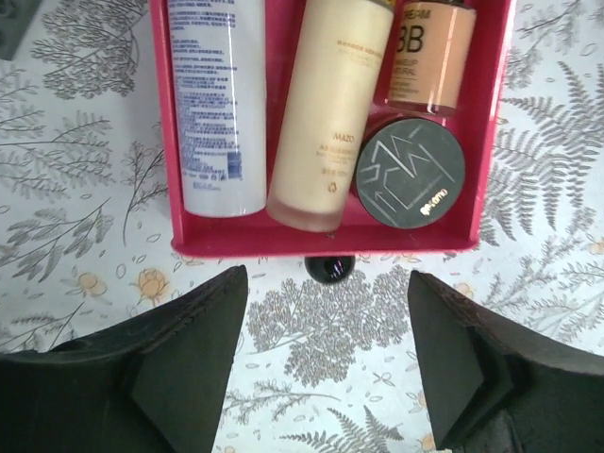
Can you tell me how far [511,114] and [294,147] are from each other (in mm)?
149

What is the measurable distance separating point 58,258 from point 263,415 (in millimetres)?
177

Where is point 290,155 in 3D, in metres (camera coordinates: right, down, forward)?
(-0.006, -0.036, 0.205)

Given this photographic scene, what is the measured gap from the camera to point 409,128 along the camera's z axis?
0.212 meters

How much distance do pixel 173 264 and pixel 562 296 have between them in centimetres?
28.2

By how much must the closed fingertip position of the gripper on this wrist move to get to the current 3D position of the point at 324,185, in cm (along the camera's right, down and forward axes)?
(0.3, -4.1, 5.7)

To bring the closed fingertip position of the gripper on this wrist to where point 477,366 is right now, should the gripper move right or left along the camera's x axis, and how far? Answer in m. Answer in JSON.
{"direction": "right", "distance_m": 0.028}

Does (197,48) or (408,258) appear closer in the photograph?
(197,48)

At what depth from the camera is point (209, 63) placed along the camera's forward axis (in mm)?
183

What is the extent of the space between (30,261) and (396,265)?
232 millimetres

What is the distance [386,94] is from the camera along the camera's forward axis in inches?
9.00

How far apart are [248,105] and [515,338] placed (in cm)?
15.3

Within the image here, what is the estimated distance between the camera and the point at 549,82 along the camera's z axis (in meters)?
0.247

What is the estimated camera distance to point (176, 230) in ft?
0.706

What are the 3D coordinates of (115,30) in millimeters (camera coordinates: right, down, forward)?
(-100, -105, 225)

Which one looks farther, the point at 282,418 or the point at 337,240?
the point at 282,418

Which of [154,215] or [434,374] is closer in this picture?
[434,374]

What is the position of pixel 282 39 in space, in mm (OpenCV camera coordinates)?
(-10, -101, 221)

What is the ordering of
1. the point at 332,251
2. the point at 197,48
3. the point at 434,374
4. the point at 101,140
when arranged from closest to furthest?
the point at 434,374 < the point at 197,48 < the point at 332,251 < the point at 101,140

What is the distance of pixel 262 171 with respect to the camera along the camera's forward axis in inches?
8.23

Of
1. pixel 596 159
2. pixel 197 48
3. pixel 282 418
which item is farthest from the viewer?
pixel 282 418

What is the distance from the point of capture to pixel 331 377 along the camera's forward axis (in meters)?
0.298

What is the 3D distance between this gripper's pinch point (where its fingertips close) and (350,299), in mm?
138

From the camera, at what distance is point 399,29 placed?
0.201 m

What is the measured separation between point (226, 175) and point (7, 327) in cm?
18.9

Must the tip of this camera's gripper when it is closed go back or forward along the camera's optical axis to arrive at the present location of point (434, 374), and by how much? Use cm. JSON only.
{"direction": "back", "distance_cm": 3.7}

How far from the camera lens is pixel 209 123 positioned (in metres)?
0.191
